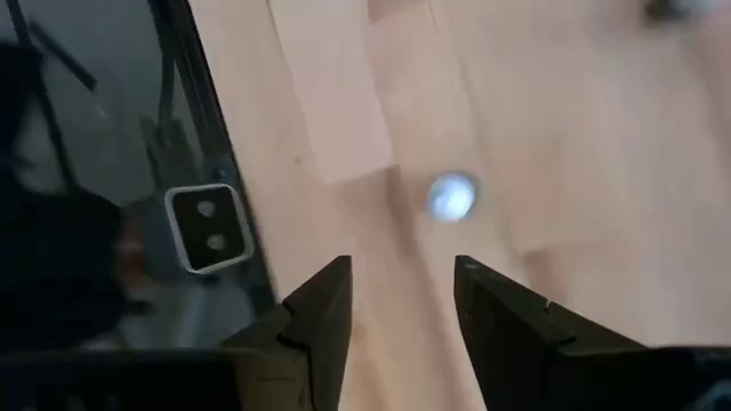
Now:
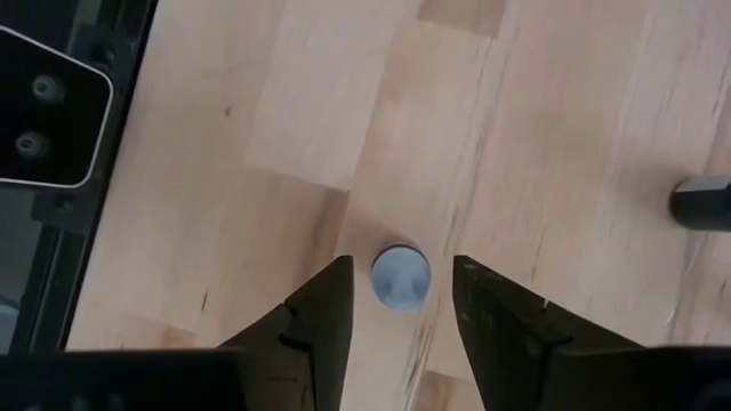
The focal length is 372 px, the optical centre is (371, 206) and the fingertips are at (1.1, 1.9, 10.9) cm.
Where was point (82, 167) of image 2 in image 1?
[243, 242]
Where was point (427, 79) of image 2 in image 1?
[404, 60]
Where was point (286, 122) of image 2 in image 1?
[333, 145]
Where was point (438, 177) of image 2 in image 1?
[451, 119]
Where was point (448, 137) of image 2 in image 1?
[440, 89]
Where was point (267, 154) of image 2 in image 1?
[334, 171]
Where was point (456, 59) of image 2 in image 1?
[416, 32]
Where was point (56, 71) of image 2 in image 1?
[204, 196]
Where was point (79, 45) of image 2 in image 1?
[205, 175]
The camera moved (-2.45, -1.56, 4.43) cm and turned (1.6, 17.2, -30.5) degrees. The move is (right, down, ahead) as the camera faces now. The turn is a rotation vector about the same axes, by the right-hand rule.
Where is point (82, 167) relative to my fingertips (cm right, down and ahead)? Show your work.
In image 1: (243, 242)
Lens distortion: small
With the camera's turn undone = (243, 242) rotated by (-1.6, -17.2, 30.5) degrees = (101, 144)
Parallax in y = 144 - 167 = -23 px
Pixels from centre = 144 - 206 = -62 px
Depth = (focal length * move down - pixels from centre * move ahead) / parallax = (372 * (-1.56) - (-62) * 4.43) / (-23) = (-580.32 - (-274.66)) / (-23) = -305.66 / (-23) = 13.3 cm
Right of the camera: about -10.5 cm
Down from the camera: about -1.4 cm
Offset = (right, down, depth) - fingertips = (-10.5, -1.4, 13.3) - (1.1, 1.9, 10.9) = (-11.6, -3.3, 2.4) cm
If I closed now, would that point be between the fingertips? no
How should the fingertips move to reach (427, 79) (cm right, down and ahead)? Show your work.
In image 1: (404, 60)
Lens distortion: small
With the camera's turn undone = (404, 60) rotated by (-1.6, -17.2, 30.5) degrees = (363, 80)
Parallax in x = 363 - 427 = -64 px
Pixels from centre = 363 - 371 = -8 px
Depth = (focal length * move right - pixels from centre * move ahead) / parallax = (372 * (-2.45) - (-8) * 4.43) / (-64) = (-911.4 - (-35.44)) / (-64) = -875.96 / (-64) = 13.7 cm
Right of the camera = (x - centre x) * depth / focal length = (427 - 371) * 13.7 / 372 = 2.1 cm
Down from the camera = (y - centre y) * depth / focal length = (79 - 206) * 13.7 / 372 = -4.7 cm
Offset = (right, down, depth) - fingertips = (2.1, -4.7, 13.7) - (1.1, 1.9, 10.9) = (1.0, -6.6, 2.8) cm
If I closed now, would that point be between the fingertips? no
